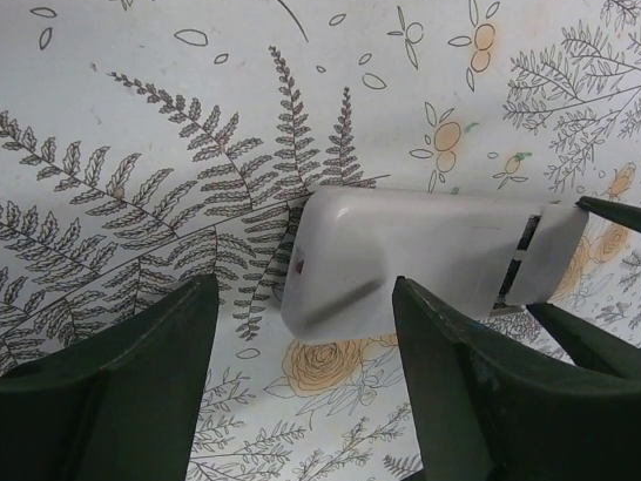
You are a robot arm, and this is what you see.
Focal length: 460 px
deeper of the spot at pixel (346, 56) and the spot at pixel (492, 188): the spot at pixel (492, 188)
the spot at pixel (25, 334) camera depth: 5.0 inches
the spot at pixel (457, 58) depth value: 6.3 inches
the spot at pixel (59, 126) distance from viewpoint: 4.4 inches
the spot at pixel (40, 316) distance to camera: 5.0 inches
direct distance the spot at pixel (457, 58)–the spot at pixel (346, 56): 1.8 inches
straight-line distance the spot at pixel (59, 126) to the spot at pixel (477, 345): 4.3 inches
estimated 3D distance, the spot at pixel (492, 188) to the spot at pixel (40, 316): 6.8 inches
